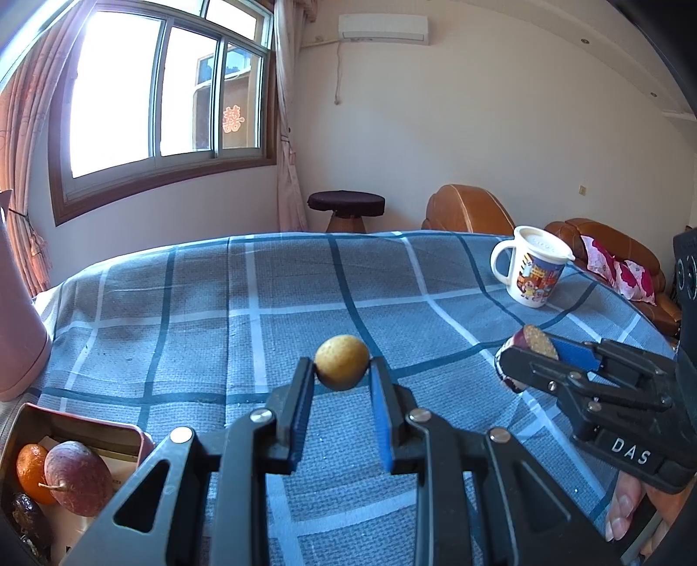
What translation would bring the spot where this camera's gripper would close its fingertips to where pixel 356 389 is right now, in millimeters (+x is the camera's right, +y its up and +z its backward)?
(13, -38, -71)

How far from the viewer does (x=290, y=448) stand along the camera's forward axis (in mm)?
70

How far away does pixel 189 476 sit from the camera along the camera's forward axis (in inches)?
2.08

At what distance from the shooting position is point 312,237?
333mm

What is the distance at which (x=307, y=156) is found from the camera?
2.214m

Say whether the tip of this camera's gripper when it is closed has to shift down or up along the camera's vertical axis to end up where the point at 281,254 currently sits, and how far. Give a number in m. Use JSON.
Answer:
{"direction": "up", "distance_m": 0.087}

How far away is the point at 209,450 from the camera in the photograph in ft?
0.216

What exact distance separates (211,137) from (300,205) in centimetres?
106.7

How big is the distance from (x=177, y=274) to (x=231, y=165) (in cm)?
160.6

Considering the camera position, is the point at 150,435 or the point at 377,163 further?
the point at 377,163

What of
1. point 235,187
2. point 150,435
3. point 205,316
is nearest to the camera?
point 150,435

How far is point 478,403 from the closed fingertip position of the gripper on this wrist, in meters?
0.137

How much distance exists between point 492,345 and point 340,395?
17.0cm

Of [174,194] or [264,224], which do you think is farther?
[264,224]

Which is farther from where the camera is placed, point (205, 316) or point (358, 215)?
point (358, 215)

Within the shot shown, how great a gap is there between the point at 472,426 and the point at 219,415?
0.190 meters

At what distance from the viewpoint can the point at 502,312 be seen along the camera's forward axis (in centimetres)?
30.9

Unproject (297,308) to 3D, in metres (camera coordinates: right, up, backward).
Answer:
(-0.046, -0.012, -0.282)

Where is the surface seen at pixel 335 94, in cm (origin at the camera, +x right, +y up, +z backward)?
(-5.0, 183.4, -188.9)

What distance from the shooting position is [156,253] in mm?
282

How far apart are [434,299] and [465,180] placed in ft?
7.293

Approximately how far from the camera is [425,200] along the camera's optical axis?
2204mm

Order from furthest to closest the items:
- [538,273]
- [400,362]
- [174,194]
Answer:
[174,194], [538,273], [400,362]

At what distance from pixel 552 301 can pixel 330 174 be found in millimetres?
2294

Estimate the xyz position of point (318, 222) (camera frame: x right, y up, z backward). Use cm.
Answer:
(-21.0, 70.3, -241.2)

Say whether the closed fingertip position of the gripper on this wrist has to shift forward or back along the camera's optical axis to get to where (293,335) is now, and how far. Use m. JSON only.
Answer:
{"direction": "forward", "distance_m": 0.117}

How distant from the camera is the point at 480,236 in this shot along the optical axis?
1.323ft
